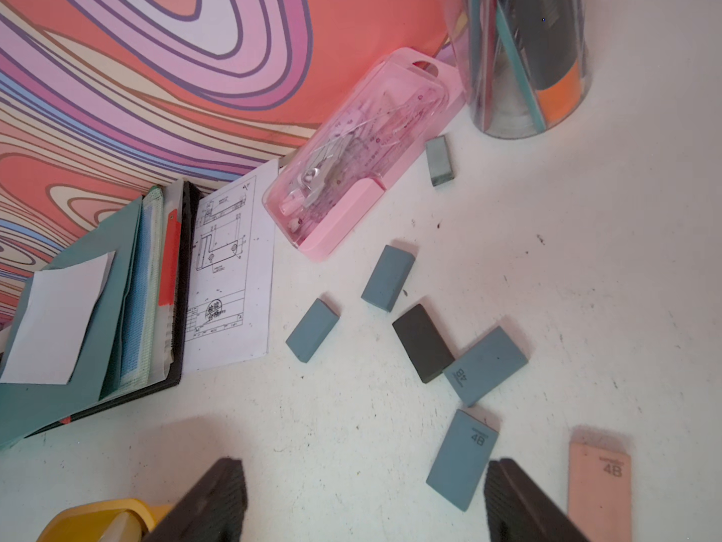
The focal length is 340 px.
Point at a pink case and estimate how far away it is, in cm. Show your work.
Location: (402, 103)
Opposite edges: (284, 234), (440, 63)
Size in the image = sqrt((440 - 284)^2 + (234 - 63)^2) = 231 px
True size: about 20.6 cm
Distance = focal length * true size / size in the image = 340 * 20.6 / 231 = 30.3 cm
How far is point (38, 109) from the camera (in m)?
0.335
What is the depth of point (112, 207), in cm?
44.5
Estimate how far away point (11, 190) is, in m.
0.405
